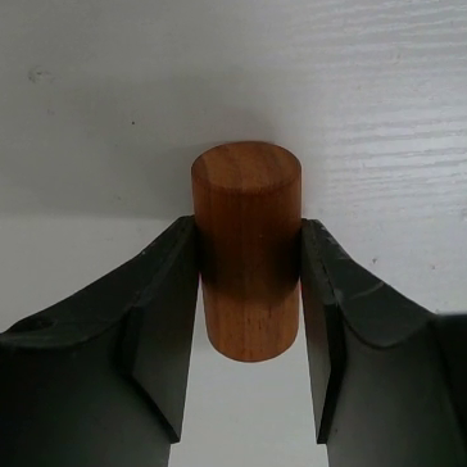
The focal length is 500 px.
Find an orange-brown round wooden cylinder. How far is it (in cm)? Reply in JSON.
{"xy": [246, 186], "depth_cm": 12.2}
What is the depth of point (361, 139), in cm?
14.5
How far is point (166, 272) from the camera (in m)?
0.10
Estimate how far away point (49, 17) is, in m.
0.12
